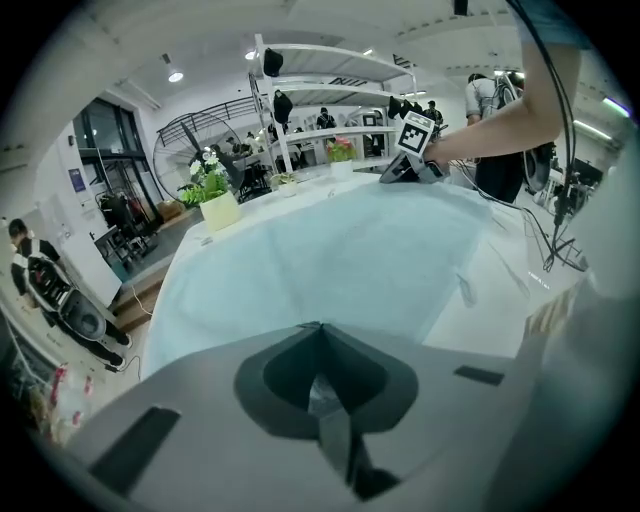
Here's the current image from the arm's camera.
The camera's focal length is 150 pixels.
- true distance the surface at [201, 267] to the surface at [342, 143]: 53.2 cm
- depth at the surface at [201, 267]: 21.8 cm
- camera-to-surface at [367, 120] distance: 139.3 cm
